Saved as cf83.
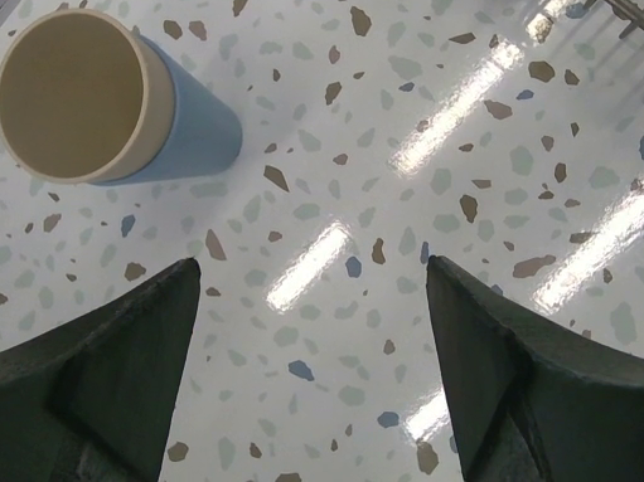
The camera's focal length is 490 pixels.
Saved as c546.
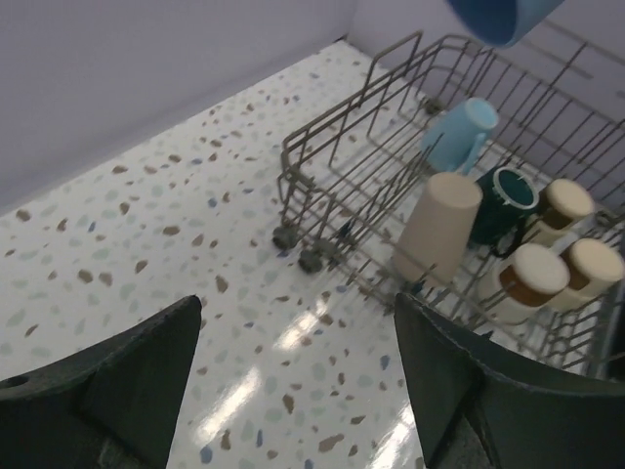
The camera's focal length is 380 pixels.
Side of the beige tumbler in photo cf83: left.
